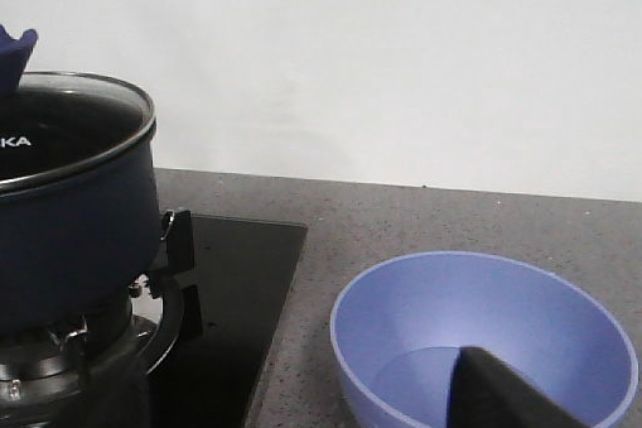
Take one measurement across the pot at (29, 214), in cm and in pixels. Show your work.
Physical size: about 15.0 cm
Opposite edges: (29, 41), (29, 327)
Size in the image = 327 - 41 = 286 px
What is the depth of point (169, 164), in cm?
65.2
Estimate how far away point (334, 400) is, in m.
0.37
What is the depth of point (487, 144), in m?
0.58
